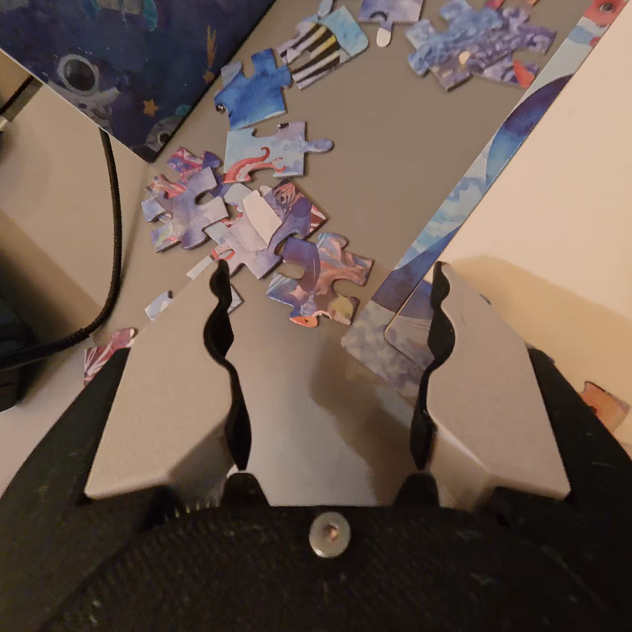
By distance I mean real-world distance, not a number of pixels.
Length of the straight line joining the spot at column 426, row 246 and the spot at column 33, row 104?

285 mm

Estimate, in the real 3D scene, the distance from the spot at column 498, row 432 to the spot at column 233, row 222.

163 mm

Hey, which is nearer the camera, the spot at column 597, row 95 or the spot at column 33, row 104?

the spot at column 597, row 95

what is distance of the spot at column 63, row 260 to the camera

215 mm

Work out which of the spot at column 498, row 432 and the spot at column 160, row 140 is closer to the camera.

the spot at column 498, row 432

The spot at column 233, row 222 or the spot at column 426, row 246: which one is nearer the camera?

the spot at column 426, row 246

